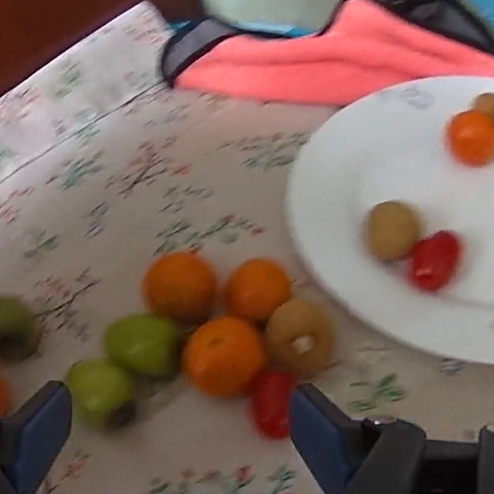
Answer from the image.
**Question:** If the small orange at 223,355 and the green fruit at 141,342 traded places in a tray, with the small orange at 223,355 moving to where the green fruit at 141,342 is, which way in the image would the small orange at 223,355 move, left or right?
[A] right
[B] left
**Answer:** B

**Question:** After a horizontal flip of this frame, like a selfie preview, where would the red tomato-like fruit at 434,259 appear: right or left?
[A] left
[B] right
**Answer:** A

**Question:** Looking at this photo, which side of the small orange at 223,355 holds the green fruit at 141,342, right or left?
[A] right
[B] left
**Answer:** B

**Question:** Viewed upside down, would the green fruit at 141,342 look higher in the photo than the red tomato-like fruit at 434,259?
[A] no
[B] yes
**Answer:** B

